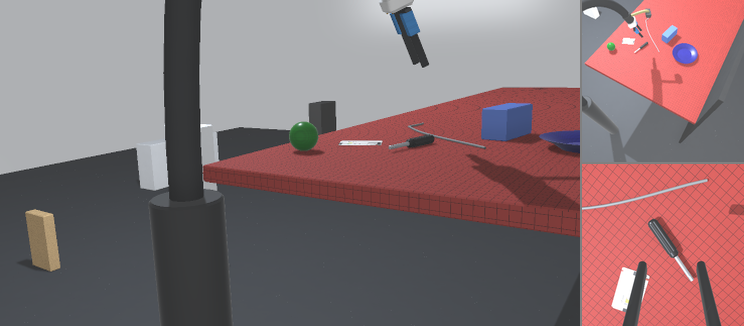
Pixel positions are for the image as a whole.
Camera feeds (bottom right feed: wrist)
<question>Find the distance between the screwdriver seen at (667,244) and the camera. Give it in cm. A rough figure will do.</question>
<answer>around 29 centimeters</answer>
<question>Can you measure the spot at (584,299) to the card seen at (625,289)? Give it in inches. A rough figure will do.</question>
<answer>around 3 inches</answer>
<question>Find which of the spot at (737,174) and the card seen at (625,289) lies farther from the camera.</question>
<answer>the card seen at (625,289)</answer>
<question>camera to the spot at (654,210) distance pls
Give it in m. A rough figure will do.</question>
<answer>around 0.30 meters</answer>
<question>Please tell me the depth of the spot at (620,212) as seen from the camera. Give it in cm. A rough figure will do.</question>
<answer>around 31 centimeters</answer>
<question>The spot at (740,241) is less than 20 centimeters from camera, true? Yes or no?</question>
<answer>no</answer>
